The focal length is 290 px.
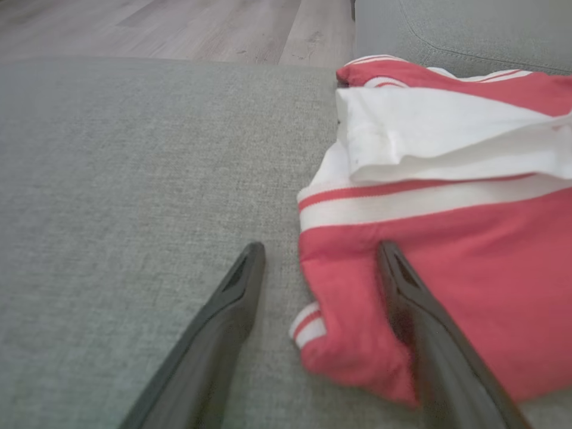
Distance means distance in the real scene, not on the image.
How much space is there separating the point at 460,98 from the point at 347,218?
0.253 feet

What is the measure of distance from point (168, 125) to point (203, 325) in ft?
0.36

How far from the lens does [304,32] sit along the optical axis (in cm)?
110.0

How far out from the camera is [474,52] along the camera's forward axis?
13.49 inches

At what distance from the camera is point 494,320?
8.0cm

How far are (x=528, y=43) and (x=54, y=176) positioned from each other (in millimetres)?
495

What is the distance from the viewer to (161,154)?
13.2cm

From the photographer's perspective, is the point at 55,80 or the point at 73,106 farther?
the point at 55,80

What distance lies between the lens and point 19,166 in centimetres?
13.0

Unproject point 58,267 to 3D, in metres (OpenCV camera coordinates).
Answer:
(-0.071, 0.017, 0.097)

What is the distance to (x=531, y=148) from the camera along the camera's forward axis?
3.85 inches

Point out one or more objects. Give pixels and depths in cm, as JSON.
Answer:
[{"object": "garment", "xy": [504, 285], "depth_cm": 8.6}]

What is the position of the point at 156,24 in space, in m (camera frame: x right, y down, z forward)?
(-0.473, -0.696, 1.129)

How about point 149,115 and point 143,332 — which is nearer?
point 143,332

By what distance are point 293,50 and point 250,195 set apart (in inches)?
41.15

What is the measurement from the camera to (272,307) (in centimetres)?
8.6

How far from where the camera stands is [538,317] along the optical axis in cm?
7.7

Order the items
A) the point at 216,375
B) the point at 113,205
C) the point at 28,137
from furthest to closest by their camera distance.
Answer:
the point at 28,137 → the point at 113,205 → the point at 216,375
